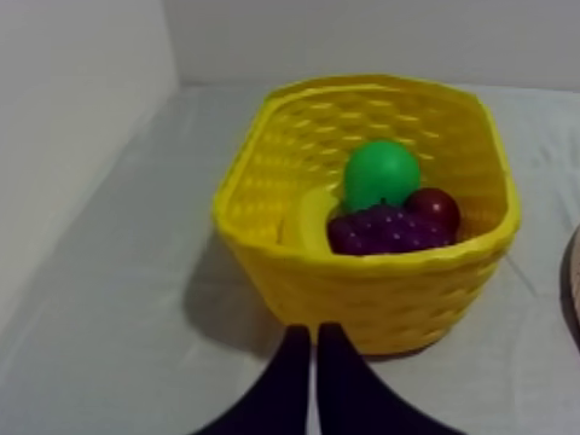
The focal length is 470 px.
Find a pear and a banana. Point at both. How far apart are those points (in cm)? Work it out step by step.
Pear: pixel (383, 175), depth ≈ 37.5 cm
Banana: pixel (309, 218), depth ≈ 41.1 cm
Difference in the image plane ≈ 6.8 cm
Depth difference = 41.1 - 37.5 = 3.6 cm
Straight-line distance = sqrt(difference in the image plane^2 + depth difference^2) = sqrt(6.8^2 + 3.6^2) = 7.7 cm
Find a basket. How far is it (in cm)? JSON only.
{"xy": [378, 305], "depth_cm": 26.1}
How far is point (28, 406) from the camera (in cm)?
29.9
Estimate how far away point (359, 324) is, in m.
0.278
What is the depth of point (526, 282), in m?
0.342
